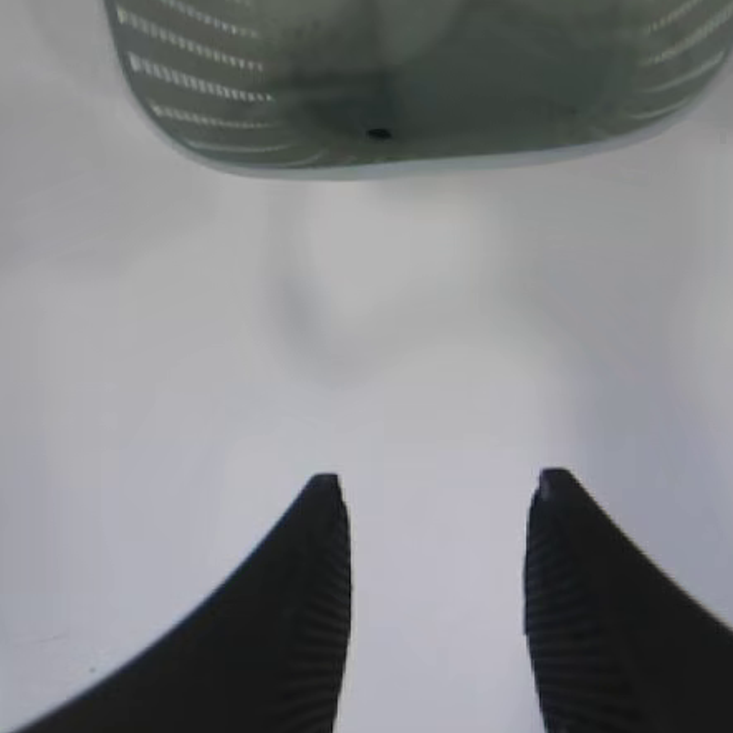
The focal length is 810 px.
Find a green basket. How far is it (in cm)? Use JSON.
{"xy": [265, 62], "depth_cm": 27.1}
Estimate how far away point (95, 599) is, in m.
0.303
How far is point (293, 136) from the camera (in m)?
0.268
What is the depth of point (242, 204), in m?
0.286
